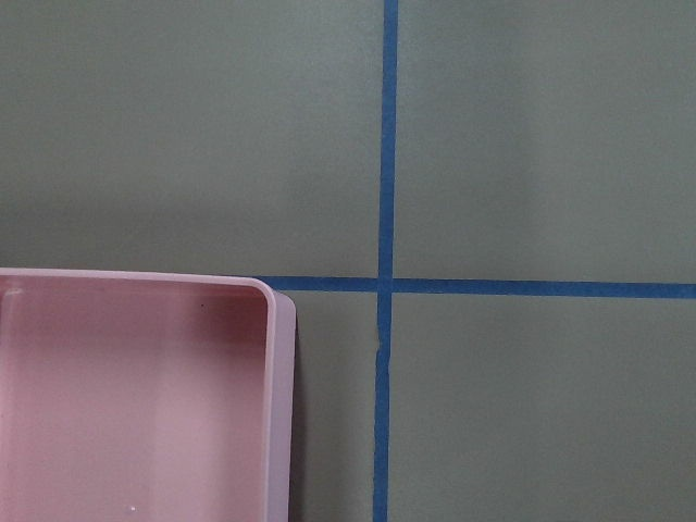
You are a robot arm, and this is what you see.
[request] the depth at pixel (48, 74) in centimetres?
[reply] About 39.2 centimetres
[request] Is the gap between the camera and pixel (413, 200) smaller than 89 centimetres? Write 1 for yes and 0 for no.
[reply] 1
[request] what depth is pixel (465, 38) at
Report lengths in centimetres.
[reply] About 36.8 centimetres
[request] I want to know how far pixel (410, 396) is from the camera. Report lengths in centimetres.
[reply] About 35.4 centimetres
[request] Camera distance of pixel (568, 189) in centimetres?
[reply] About 35.5 centimetres
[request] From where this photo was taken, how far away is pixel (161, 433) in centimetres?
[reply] About 36.3 centimetres
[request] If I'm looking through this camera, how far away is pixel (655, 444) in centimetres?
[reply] About 33.9 centimetres
